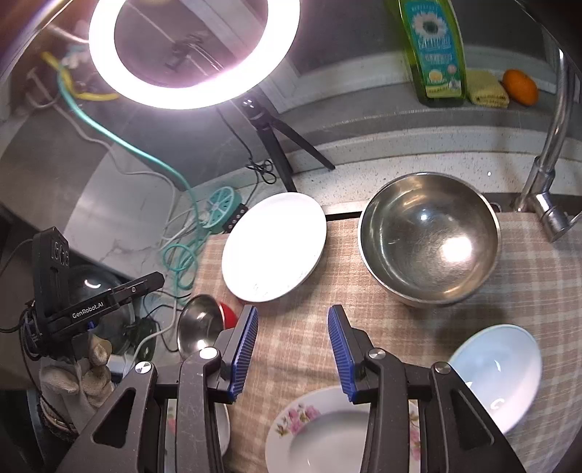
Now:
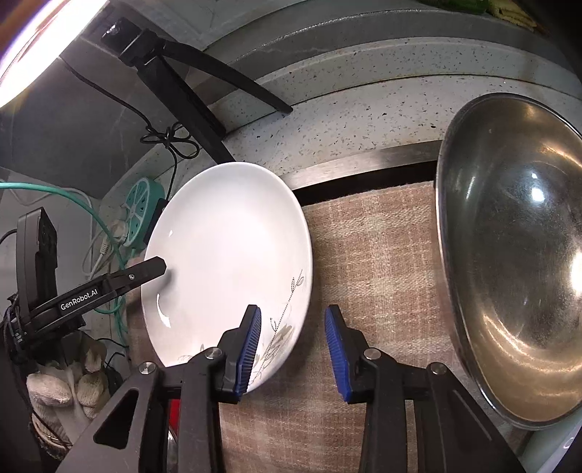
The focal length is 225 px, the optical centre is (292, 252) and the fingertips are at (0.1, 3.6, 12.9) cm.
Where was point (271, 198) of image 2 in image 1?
[312, 217]
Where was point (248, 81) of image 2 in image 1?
[311, 147]
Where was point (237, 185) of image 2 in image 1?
[293, 206]
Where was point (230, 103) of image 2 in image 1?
[299, 156]
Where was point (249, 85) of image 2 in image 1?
[312, 150]
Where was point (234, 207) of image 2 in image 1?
[288, 219]
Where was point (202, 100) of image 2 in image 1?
[282, 150]
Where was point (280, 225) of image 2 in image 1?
[313, 233]
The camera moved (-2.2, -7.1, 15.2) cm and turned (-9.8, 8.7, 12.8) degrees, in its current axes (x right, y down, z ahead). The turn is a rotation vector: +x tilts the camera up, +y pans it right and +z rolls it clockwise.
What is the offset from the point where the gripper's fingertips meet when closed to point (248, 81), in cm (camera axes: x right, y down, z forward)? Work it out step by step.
In image 1: (311, 147)
Lens distortion: too large to triangulate
Depth by eye: about 16.3 cm
Right of the camera: about -4.1 cm
Down from the camera: about -16.1 cm
Offset = (right, down, depth) - fingertips = (-4.1, -16.1, 16.3) - (0.1, 3.6, 12.9) = (-4.2, -19.7, 3.4) cm
If I closed now, would that point be between the fingertips? no
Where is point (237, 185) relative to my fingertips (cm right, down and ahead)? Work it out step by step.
In image 1: (293, 206)
Lens distortion: too large to triangulate
Depth by eye: about 15.7 cm
Right of the camera: about -4.1 cm
Down from the camera: about -5.0 cm
Offset = (right, down, depth) - fingertips = (-4.1, -5.0, 15.7) - (0.1, 3.6, 12.9) = (-4.2, -8.6, 2.8) cm
If I closed now, would that point be between the fingertips? no
